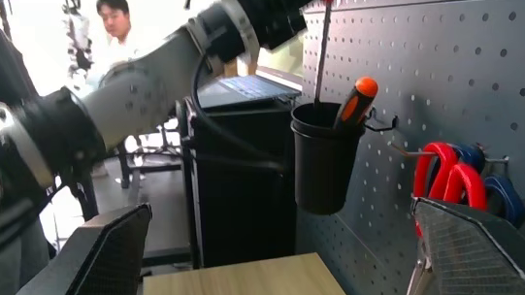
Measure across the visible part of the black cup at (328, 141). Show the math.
Real size: about 12.8 cm
Opposite edges: (326, 103), (332, 212)
Size in pixels = sqrt((332 - 326)^2 + (212 - 103)^2) = 109 px
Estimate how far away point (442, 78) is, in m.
0.33
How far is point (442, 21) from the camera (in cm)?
32.1
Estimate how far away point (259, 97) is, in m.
0.84
